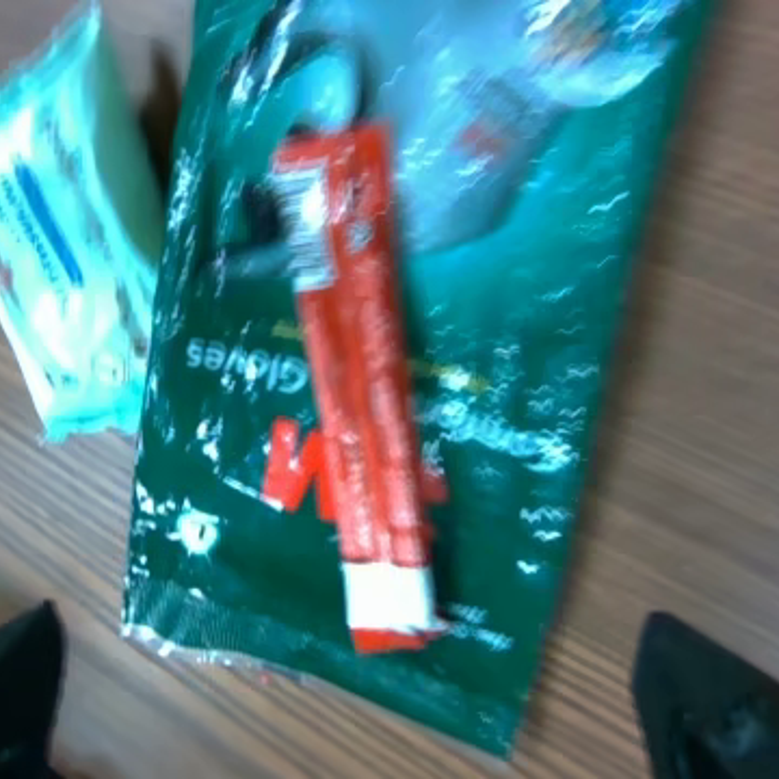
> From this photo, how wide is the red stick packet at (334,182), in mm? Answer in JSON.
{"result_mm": 27}
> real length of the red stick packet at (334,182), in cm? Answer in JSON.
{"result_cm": 15.2}
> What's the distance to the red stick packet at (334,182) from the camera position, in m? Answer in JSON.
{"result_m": 0.186}
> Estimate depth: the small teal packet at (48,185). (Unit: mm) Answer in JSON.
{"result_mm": 214}
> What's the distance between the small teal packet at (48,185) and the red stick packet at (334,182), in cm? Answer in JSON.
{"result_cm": 9.2}
